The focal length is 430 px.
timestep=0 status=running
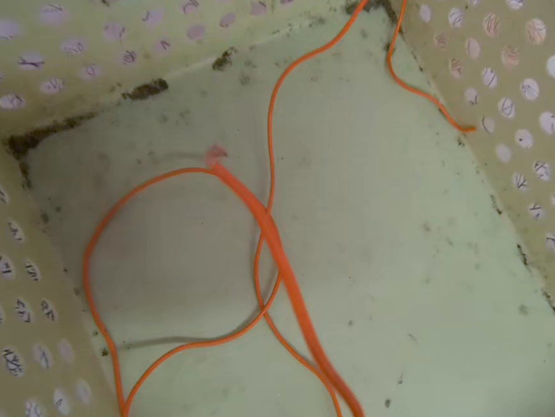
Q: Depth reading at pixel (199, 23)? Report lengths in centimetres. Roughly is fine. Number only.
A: 19
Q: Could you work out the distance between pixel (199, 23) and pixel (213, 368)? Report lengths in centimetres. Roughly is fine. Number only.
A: 13
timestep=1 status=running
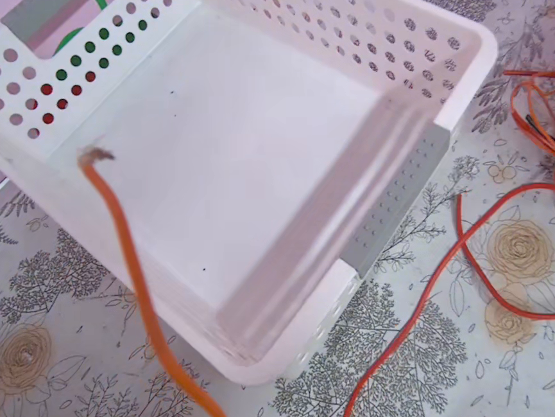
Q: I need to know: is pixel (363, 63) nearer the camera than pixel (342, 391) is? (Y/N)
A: N
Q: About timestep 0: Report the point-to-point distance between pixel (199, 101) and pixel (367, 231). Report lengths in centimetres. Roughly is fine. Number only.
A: 10
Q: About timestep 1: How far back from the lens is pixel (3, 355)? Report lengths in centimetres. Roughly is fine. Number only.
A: 32
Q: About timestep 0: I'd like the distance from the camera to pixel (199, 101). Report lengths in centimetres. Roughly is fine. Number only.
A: 21
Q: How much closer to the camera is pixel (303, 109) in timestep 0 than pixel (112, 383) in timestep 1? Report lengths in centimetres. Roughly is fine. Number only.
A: 8
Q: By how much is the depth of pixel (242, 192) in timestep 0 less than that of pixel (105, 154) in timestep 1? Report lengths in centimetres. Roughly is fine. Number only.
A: 17
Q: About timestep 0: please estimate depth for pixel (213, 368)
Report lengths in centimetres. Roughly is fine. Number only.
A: 18
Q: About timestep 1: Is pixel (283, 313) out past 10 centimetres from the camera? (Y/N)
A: Y
